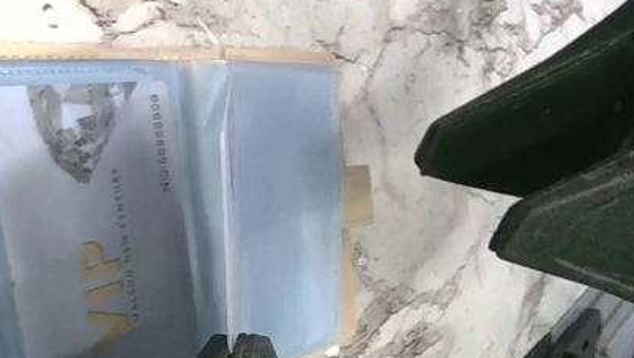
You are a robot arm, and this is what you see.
Query: For the point at <133, 7> and the point at <349, 104>, which is farther from the camera?
Result: the point at <349, 104>
Query: Say the depth of the point at <390, 78>. Answer in cm.
Result: 29.3cm
Query: Looking at this photo, what's the depth of the point at <343, 240>? Answer in cm.
Result: 24.6cm
Query: closest to cam between the point at <559, 297> and the point at <514, 40>?
Result: the point at <514, 40>
